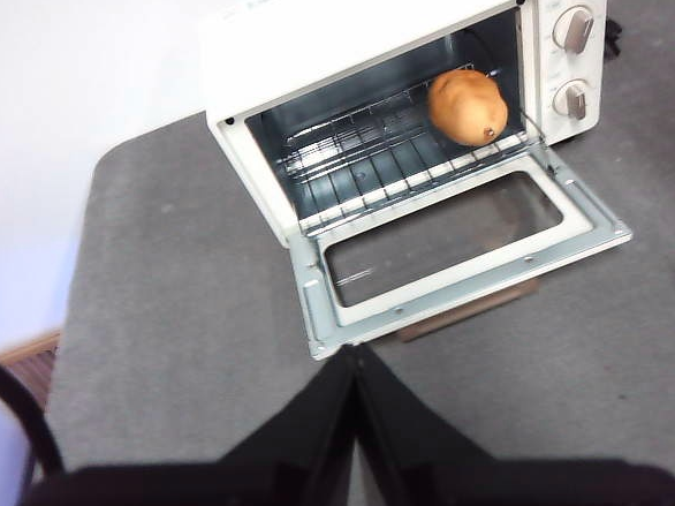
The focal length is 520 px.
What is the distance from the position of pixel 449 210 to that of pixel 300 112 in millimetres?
235

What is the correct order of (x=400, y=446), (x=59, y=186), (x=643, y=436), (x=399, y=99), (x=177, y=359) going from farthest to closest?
(x=59, y=186)
(x=399, y=99)
(x=177, y=359)
(x=643, y=436)
(x=400, y=446)

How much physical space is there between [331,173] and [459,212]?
15.6cm

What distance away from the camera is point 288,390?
1.627 ft

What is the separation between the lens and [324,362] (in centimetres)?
50.3

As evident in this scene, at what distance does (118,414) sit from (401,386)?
20.44 inches

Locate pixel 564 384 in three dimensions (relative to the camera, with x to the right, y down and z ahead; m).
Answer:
(0.184, 0.106, 0.419)

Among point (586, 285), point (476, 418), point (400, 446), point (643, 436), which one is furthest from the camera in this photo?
point (586, 285)

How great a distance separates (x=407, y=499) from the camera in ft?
0.223

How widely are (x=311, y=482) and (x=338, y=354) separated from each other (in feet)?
0.161

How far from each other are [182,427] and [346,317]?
0.638ft

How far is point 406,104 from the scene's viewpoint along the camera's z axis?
64.9 centimetres

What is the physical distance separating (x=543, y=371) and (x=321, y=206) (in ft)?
0.931

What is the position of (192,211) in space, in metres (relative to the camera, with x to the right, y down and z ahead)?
(-0.196, -0.056, 0.717)

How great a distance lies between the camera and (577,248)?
43.9 cm

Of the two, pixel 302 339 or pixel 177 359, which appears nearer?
pixel 302 339

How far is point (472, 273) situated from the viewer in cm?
45.8

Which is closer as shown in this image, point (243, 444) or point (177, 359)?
point (243, 444)

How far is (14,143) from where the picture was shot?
848 millimetres

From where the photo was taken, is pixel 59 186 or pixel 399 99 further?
pixel 59 186

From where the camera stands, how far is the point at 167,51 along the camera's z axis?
81.3 cm

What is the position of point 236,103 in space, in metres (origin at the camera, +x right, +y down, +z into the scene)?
(-0.084, -0.125, 0.440)

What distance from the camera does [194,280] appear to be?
0.632m
